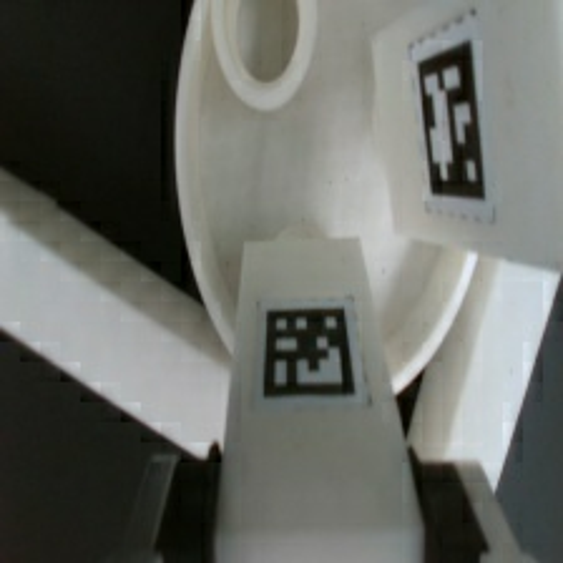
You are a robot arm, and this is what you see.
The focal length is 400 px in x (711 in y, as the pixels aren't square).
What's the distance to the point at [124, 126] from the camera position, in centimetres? 15.9 centimetres
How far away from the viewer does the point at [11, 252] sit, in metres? 0.133 metres
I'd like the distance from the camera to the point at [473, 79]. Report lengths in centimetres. 9.2 centimetres
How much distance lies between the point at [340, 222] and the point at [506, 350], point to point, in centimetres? 6.4 centimetres
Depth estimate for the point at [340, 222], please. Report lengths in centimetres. 15.6 centimetres
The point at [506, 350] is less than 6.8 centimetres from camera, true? no
